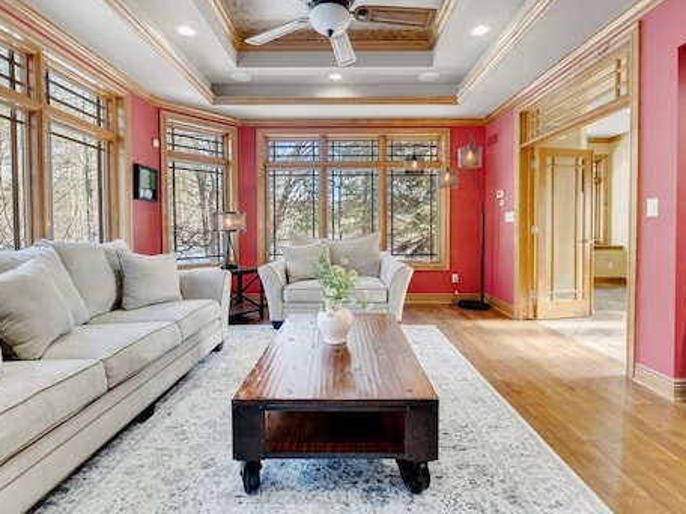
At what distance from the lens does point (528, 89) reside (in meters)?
4.10

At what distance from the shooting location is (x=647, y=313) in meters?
2.71

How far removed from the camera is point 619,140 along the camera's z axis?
23.1 ft

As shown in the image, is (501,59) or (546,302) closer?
(501,59)

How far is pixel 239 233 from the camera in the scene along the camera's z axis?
218 inches

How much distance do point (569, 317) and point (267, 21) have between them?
4679 mm

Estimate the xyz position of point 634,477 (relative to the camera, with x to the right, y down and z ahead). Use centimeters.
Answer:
(128, 96, 179)

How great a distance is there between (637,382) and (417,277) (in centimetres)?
306

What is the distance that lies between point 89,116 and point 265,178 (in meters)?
2.28

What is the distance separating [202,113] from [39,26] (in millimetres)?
2249

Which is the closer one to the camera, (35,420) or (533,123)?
(35,420)

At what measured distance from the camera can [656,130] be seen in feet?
8.39

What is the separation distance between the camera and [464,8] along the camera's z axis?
2989 mm

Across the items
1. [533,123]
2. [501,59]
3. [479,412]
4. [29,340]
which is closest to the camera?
[29,340]

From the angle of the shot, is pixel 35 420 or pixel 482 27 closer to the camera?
pixel 35 420

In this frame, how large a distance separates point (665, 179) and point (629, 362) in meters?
1.32

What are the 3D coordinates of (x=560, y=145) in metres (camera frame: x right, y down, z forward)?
(2.68, -1.40, 4.72)

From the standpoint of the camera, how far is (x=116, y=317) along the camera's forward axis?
8.78 ft

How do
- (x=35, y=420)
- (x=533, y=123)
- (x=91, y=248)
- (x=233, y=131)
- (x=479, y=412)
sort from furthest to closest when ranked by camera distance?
(x=233, y=131) > (x=533, y=123) > (x=91, y=248) > (x=479, y=412) > (x=35, y=420)

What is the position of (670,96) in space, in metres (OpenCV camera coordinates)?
(2.09, -1.03, 2.43)

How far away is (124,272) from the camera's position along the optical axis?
9.78 ft

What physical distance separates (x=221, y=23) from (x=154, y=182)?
200 cm

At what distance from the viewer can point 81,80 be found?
137 inches
